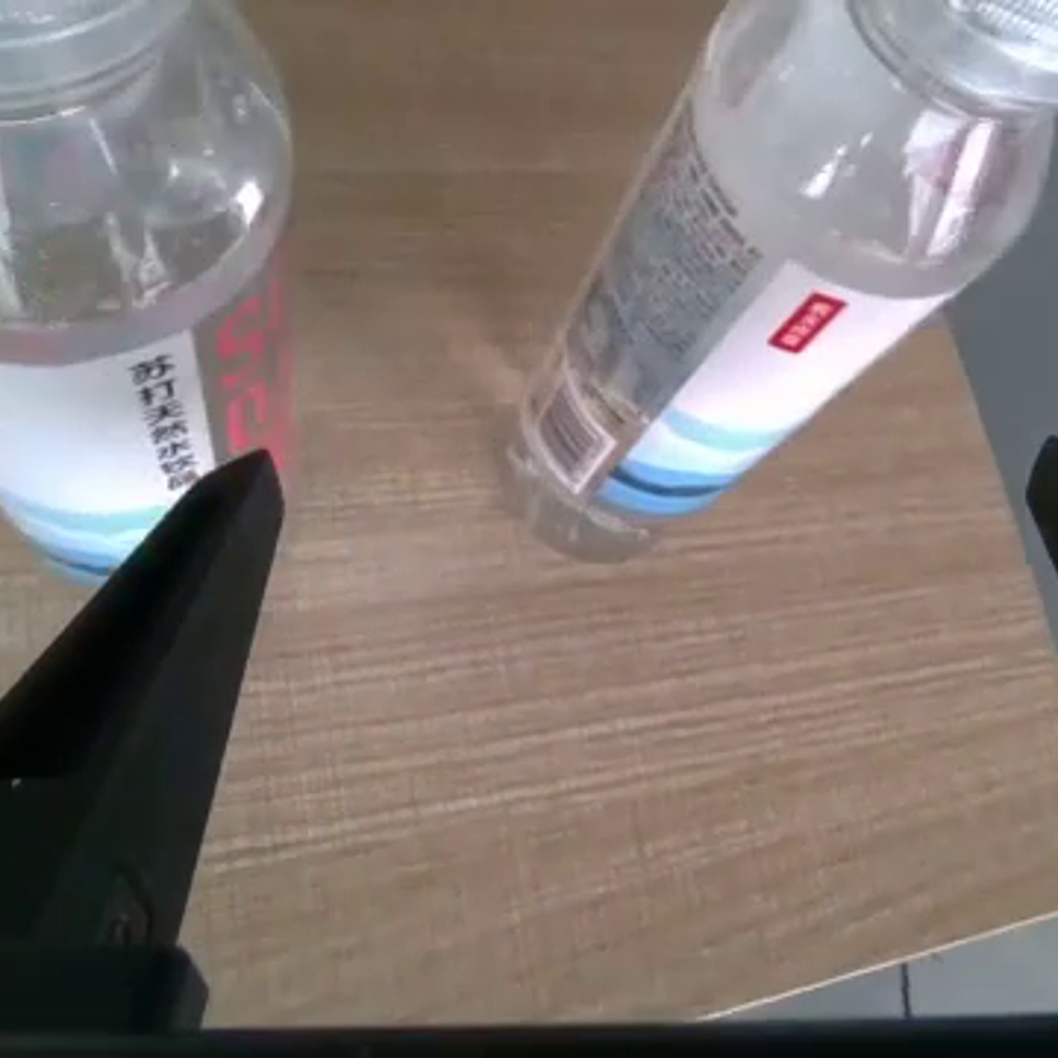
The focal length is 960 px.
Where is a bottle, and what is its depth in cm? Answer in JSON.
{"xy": [830, 204], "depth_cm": 13.8}
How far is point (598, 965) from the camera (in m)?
0.247
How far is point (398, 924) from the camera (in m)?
0.237
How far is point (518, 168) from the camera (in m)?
0.327
